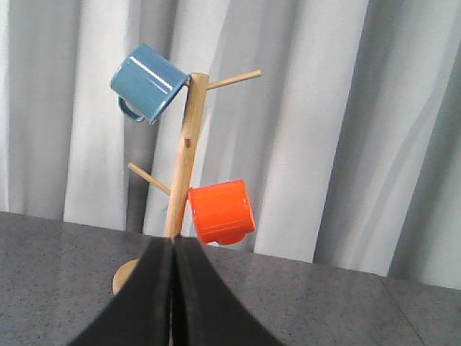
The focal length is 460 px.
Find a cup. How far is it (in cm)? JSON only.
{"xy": [146, 81], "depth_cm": 50.5}
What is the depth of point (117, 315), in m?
0.081
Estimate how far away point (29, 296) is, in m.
0.555
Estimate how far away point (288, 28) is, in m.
0.665
